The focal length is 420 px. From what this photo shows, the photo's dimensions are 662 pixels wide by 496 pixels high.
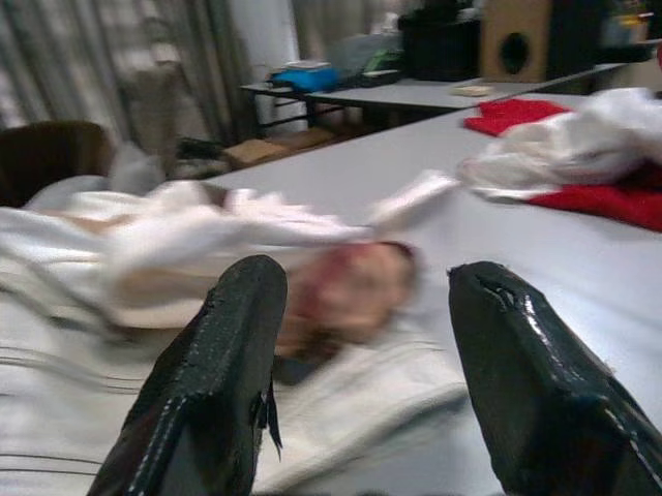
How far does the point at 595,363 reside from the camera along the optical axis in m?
0.06

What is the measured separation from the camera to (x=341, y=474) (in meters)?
0.22

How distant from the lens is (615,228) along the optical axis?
1.356ft

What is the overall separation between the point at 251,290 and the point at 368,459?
0.18 metres

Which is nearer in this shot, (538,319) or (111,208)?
(538,319)

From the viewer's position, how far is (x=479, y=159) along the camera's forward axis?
0.56 metres

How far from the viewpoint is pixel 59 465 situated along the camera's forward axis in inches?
7.90

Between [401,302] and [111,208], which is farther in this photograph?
[111,208]

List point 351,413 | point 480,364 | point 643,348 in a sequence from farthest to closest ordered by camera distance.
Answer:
1. point 643,348
2. point 351,413
3. point 480,364

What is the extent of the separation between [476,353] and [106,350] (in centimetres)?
23.7

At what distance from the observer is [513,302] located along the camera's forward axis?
74 mm

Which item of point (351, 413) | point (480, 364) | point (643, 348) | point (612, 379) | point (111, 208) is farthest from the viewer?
point (111, 208)

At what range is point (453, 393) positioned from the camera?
212 mm

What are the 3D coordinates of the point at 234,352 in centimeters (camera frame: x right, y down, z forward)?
(-1.5, 1.6, 6.4)

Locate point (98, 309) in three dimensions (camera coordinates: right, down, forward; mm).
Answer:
(-142, 36, 254)

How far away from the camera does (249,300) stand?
0.247ft

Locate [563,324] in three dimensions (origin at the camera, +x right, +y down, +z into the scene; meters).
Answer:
(0.037, 0.012, 0.069)

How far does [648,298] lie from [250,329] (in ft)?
1.16

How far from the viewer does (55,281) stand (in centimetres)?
24.8

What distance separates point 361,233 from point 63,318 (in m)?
0.18

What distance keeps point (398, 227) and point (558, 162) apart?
0.29 meters

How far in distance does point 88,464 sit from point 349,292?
0.16 m

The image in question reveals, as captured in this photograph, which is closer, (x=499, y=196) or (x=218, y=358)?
(x=218, y=358)
